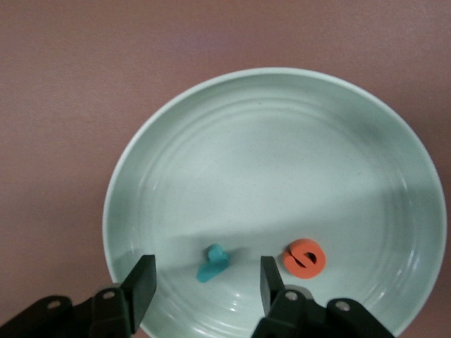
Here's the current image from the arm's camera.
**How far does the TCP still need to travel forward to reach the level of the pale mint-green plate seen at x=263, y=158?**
0.015 m

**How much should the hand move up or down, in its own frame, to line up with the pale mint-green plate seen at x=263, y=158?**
0.066 m up

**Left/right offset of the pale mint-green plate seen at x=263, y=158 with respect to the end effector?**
0.034 m to the right

